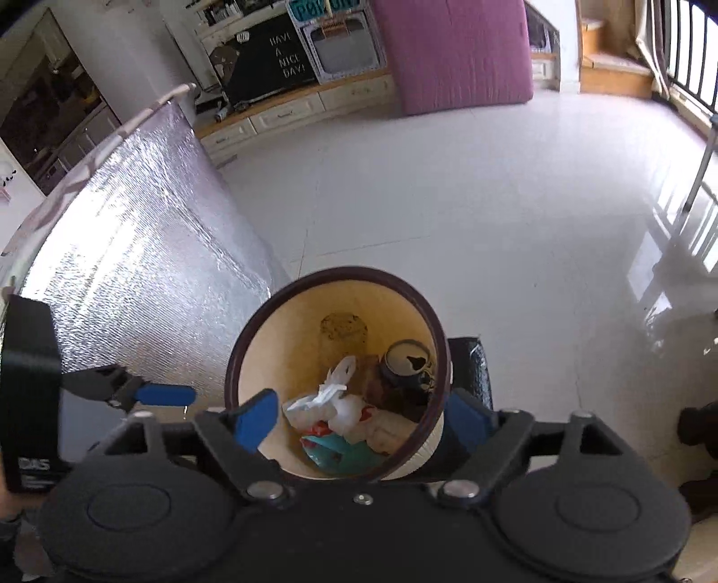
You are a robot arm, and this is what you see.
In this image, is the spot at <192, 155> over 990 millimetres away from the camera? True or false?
false

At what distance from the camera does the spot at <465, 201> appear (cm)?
Close to 111.8 centimetres.

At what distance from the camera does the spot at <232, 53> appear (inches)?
It's roughly 56.3 inches from the lens.

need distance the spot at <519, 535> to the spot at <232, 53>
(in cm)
Roughly 225.6 centimetres in a straight line.

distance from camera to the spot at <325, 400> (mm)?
Depth: 366 millimetres.

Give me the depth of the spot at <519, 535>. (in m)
Approximately 0.044 metres.

